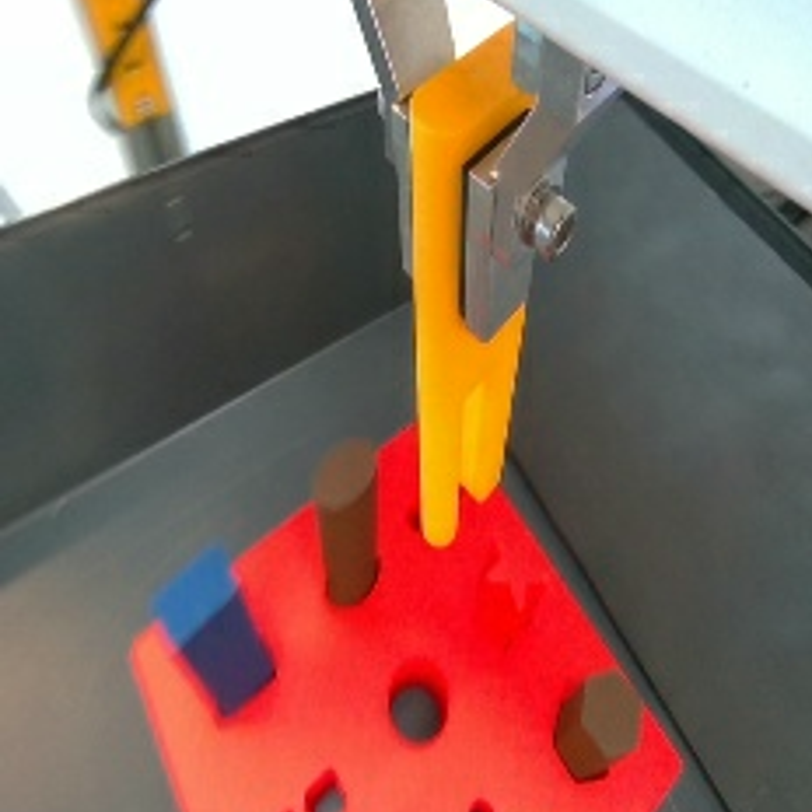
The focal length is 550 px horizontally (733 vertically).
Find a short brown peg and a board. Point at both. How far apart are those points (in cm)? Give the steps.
Short brown peg: pixel (600, 726), depth ≈ 26.7 cm
Board: pixel (526, 652), depth ≈ 33.0 cm
Gap across the image ≈ 2.6 cm
Depth gap = 33.0 − 26.7 = 6.3 cm
Distance = √(gap across the image² + depth gap²) = √(2.6² + 6.3²) = 6.8 cm
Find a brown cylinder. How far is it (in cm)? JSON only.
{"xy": [344, 523], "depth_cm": 26.4}
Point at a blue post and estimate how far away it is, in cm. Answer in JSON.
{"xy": [218, 631], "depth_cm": 23.8}
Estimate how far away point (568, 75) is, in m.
0.098
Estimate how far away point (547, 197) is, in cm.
11.8
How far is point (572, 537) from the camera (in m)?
0.410
